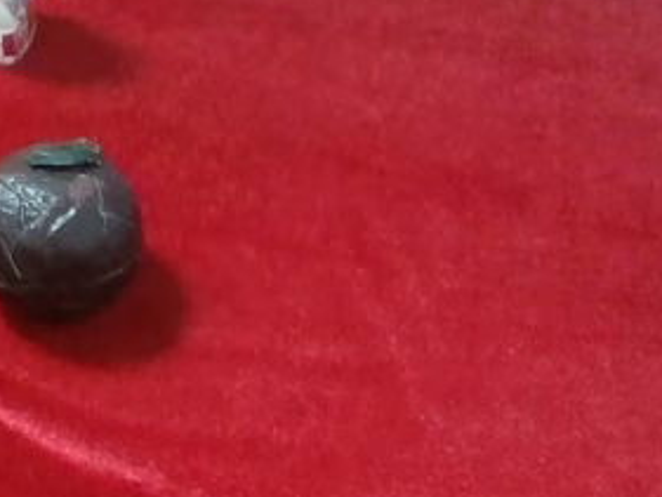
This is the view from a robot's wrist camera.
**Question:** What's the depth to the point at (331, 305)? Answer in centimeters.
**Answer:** About 50.2 cm

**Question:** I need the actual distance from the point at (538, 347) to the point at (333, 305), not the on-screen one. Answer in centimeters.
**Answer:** About 7.3 cm

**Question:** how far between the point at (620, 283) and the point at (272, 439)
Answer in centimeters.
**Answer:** About 15.0 cm

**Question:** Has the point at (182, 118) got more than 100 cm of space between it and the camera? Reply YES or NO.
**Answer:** NO

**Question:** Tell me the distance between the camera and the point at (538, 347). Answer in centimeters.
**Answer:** About 50.0 cm

